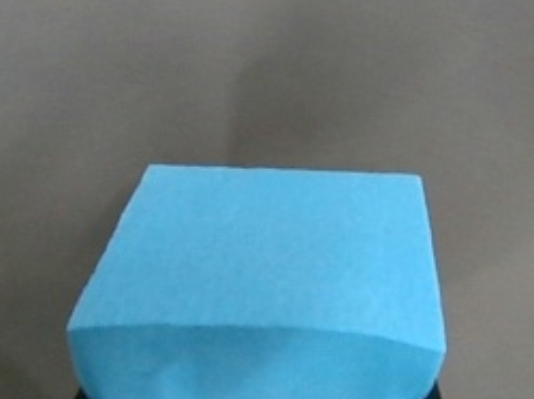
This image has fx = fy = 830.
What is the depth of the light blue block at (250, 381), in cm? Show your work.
Actual span: about 5.5 cm
Opposite edges: (82, 381), (434, 381)
Span in the image = 434 - 82 = 352 px
Depth = focal length * actual span / span in the image = 830 * 5.5 / 352 = 13.0 cm
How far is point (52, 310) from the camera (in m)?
0.225
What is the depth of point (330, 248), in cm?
14.4
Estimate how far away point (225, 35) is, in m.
0.210
